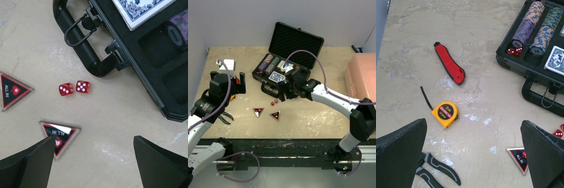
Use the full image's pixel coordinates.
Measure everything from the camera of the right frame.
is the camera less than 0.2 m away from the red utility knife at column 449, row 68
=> Nope
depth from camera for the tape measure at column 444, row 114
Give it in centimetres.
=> 42
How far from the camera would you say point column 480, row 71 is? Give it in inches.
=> 18
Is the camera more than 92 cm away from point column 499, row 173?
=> Nope
